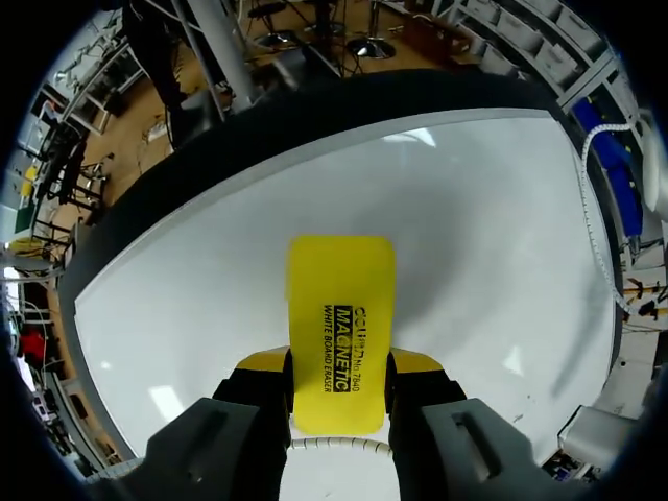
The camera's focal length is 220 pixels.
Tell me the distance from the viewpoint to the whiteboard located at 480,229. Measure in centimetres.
15.2
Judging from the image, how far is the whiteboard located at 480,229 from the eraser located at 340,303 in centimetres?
13.6
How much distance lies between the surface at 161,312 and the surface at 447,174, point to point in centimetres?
27.5
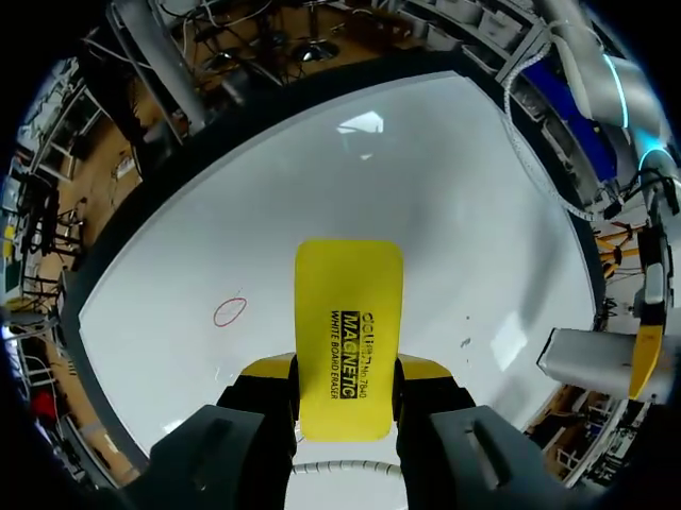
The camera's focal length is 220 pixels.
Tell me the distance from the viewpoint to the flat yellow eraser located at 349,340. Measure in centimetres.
8.7
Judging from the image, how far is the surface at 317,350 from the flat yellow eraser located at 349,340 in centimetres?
1.4
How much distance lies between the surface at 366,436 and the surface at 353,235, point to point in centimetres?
17.2
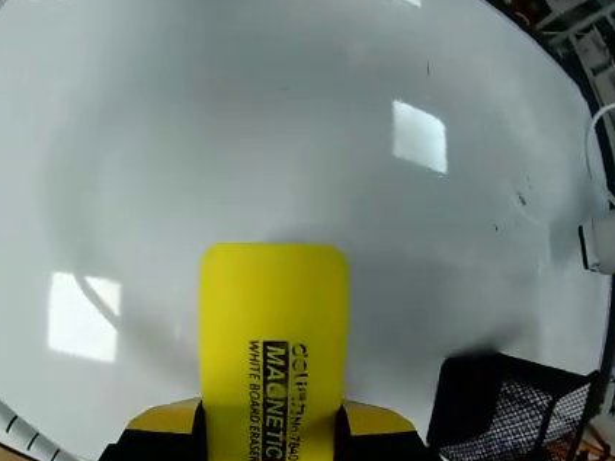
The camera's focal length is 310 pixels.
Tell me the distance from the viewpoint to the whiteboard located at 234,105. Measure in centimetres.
17.3
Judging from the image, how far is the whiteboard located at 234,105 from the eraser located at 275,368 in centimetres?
15.2
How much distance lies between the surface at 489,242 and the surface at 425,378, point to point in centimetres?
11.6
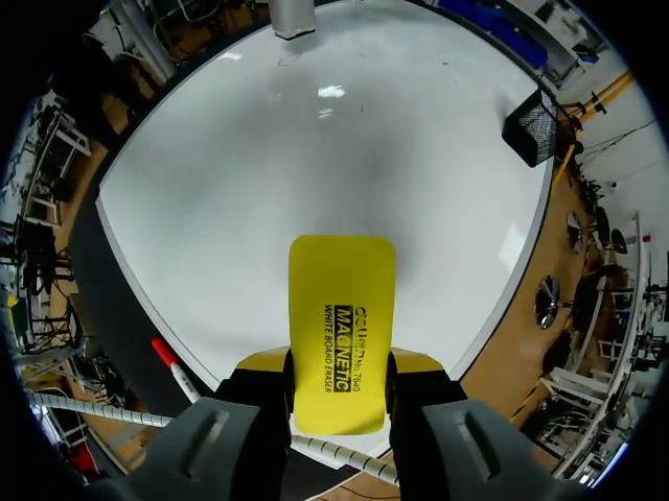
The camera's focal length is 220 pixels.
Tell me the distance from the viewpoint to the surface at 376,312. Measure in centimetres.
8.8
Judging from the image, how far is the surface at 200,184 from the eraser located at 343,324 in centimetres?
21.9
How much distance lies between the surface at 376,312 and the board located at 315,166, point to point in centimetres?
16.6
